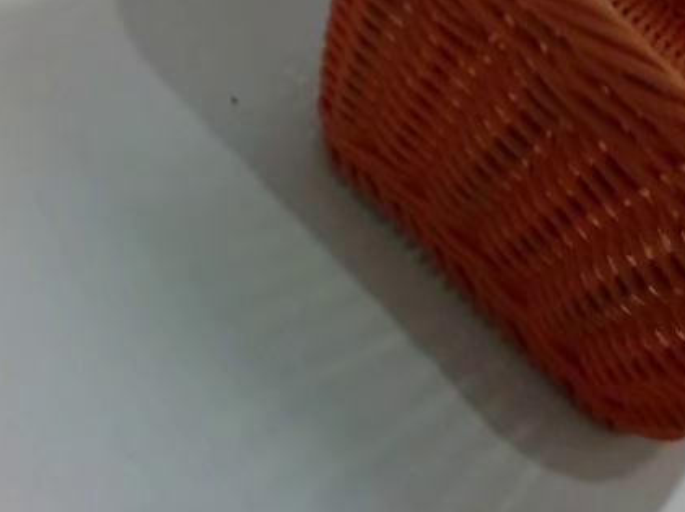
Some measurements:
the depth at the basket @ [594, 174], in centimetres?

21.5 cm.

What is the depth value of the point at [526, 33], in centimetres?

20.7 cm.

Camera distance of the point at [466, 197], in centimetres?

24.8 cm.

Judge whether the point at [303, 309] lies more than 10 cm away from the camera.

Yes.

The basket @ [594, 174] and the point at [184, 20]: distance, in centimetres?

14.0 cm.

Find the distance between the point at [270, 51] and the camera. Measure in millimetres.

307 mm.

